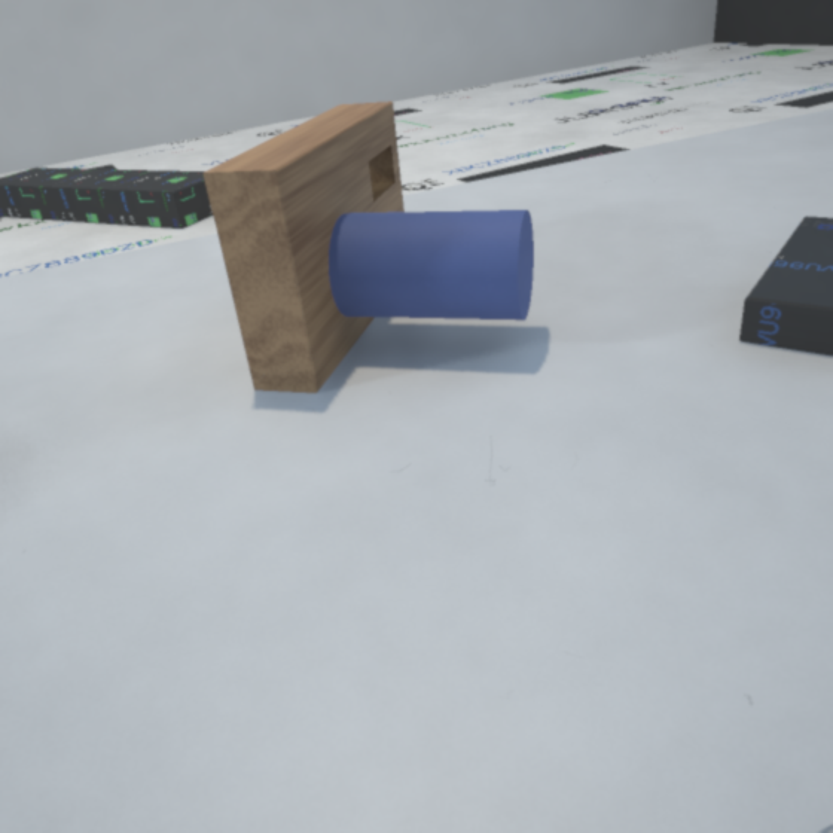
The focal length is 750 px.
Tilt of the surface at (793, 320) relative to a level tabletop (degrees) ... 90 deg
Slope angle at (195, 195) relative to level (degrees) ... 90 deg
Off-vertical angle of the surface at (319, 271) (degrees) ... 0 deg
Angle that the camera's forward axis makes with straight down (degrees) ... 60 deg
